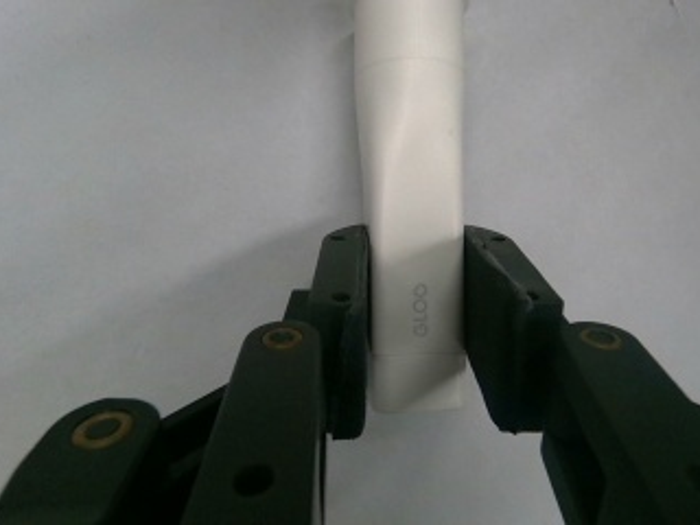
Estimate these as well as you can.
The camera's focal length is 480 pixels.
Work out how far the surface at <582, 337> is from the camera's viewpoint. 69 mm
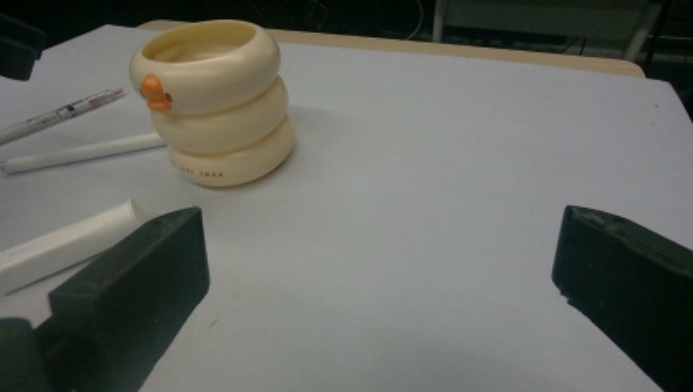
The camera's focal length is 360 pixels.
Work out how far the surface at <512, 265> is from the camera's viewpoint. 212 mm
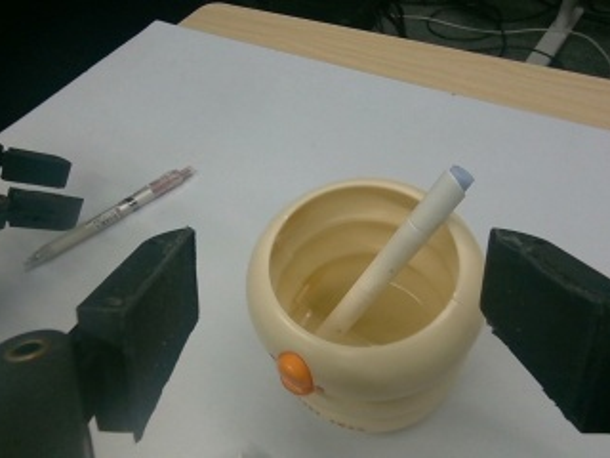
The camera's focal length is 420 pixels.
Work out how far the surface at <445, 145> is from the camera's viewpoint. 333 mm
